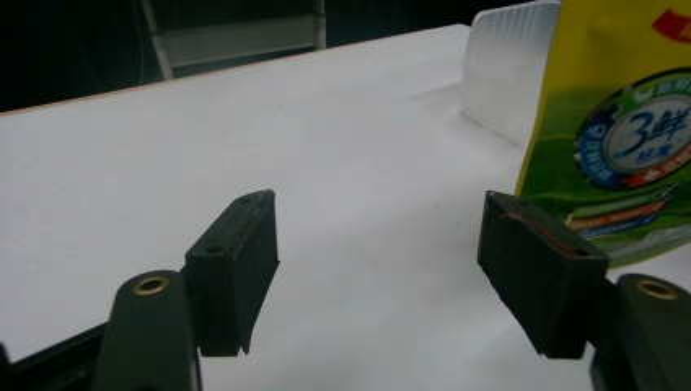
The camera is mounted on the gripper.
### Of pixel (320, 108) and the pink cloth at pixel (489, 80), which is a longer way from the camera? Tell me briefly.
I don't see any pink cloth in this image.

### Range to pixel (170, 214)? Tell me briefly.
Along the camera's viewing axis, pixel (170, 214) is 24.8 cm out.

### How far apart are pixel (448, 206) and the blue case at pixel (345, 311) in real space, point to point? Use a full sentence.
This image doesn't seem to have a blue case in it.

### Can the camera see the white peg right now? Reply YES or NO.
NO

